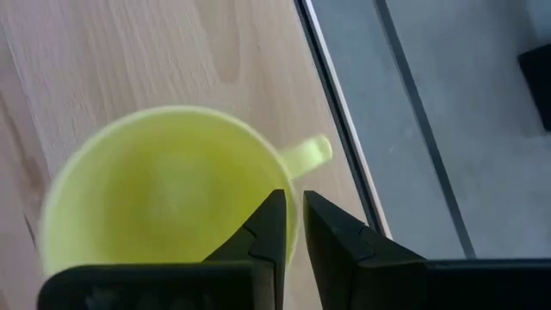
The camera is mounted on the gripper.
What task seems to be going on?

Possibly picking up a cup

What's the extra depth of point (370,137) beyond point (34,164)? No need to be exact.

I'd say 1.2 meters.

So how far away from us is point (475,108) in this picture? No need to be exact.

It's 1.9 meters away.

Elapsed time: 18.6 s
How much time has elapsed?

The elapsed time is 18.6 s.

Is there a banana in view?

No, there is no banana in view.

the depth at point (505,130)? No need to be exact.

That's 1.9 meters.

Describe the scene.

A yellow-green cup with a small handle sits on a light wooden surface, partly hidden by black gripper fingers at the bottom. To the right, past the edge of the surface, is a grey area with a dark line across it. A black object is partly visible at the right edge.

Which is closer to where the photo was taken from, point (475,120) or the handle at (306,154)?

It looks like the handle at (306,154) is nearer.

